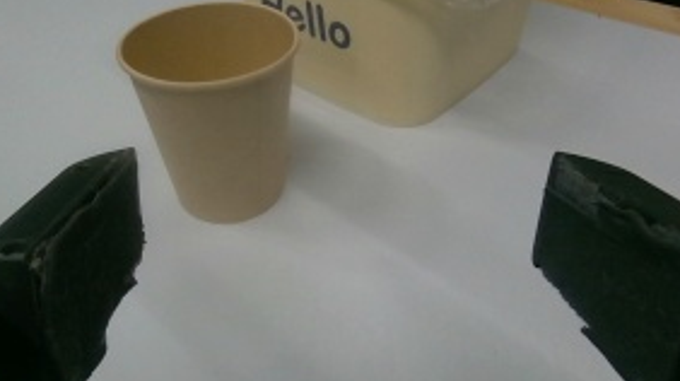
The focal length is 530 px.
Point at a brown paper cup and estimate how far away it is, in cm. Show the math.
Position in the image: (206, 54)
Edges: (208, 3), (208, 220)
Size in pixels = 220 - 3 = 217 px
Actual size ≈ 10.0 cm
Distance = focal length × actual size / size in pixels = 530 × 10.0 / 217 = 24.4 cm
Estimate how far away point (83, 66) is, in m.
0.370
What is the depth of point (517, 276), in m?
0.216
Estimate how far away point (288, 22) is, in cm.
22.2
